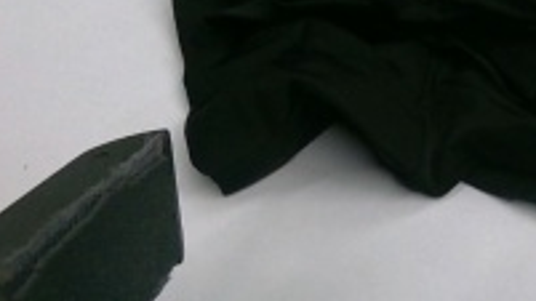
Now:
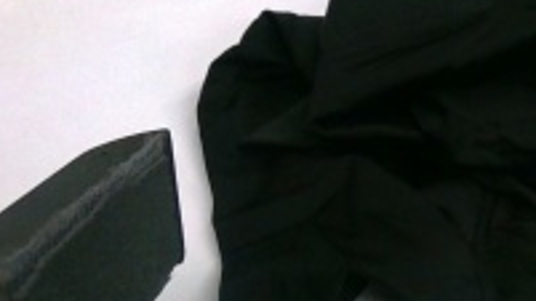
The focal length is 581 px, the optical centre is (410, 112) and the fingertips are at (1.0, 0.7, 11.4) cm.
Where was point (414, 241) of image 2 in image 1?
[359, 73]
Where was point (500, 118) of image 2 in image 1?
out of view
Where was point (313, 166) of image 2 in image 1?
[274, 30]
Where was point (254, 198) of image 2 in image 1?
[222, 60]
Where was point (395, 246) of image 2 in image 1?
[340, 73]
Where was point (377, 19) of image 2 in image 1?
out of view
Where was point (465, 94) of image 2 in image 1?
out of view
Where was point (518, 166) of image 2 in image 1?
[458, 21]
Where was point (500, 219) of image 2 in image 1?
[443, 75]
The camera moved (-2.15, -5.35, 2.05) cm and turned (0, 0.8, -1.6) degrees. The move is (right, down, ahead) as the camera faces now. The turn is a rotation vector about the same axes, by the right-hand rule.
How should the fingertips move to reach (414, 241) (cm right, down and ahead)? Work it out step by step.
Same point in image 1: (359, 73)
Lens distortion: small
With the camera's turn undone = (359, 73) rotated by (0, -0.8, 1.6) degrees = (352, 71)
Shift in y = 71 − 241 = -170 px
Pixels from centre = 71 − 112 = -41 px
Depth = (focal length × move down − pixels from centre × move ahead) / shift = (581 × (-5.35) − (-41) × 2.05) / (-170) = (-3108.35 − (-84.05)) / (-170) = -3024.3 / (-170) = 17.8 cm
Right of the camera = (x − centre x) × depth / focal length = (414 − 410) × 17.8 / 581 = 0.1 cm
Down from the camera = (y − centre y) × depth / focal length = (241 − 112) × 17.8 / 581 = 4.0 cm
From the fingertips = (right, down, depth) − fingertips = (0.1, 4.0, 17.8) − (1.0, 0.7, 11.4) = (-0.9, 3.3, 6.4) cm
Would the fingertips close on that exact spot? no
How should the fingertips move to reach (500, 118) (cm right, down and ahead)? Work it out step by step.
Same point in image 1: out of view, so can't triangulate
Depth by eye ≈ 20.4 cm
Right of the camera = (x − centre x) × depth / focal length = (500 − 410) × 20.4 / 581 = 3.2 cm
Down from the camera = (y − centre y) × depth / focal length = (118 − 112) × 20.4 / 581 = 0.2 cm
From the fingertips = (right, down, depth) − fingertips = (3.2, 0.2, 20.4) − (1.0, 0.7, 11.4) = (2.2, -0.5, 9.0) cm
Would the fingertips close on that exact spot? no
